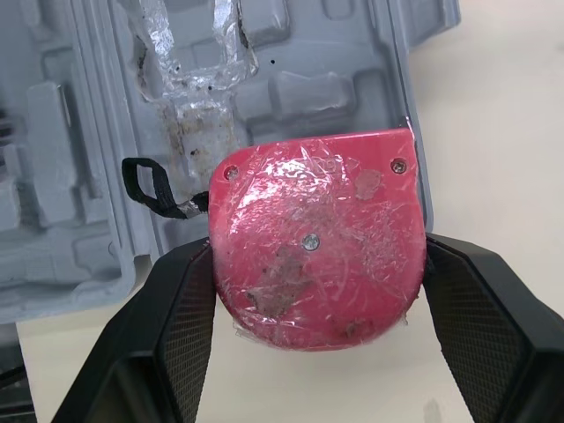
[INFO] point-to-point distance the surface at (477, 94)–the red tape measure @ (316, 256): 5 inches
[INFO] true distance the surface at (380, 151) to the surface at (129, 311): 3 inches
[INFO] estimated depth of the surface at (477, 94): 6 inches
[INFO] deeper of the red tape measure @ (316, 256) and the surface at (183, 209): the surface at (183, 209)
[INFO] the surface at (380, 151) z-depth: 4 inches
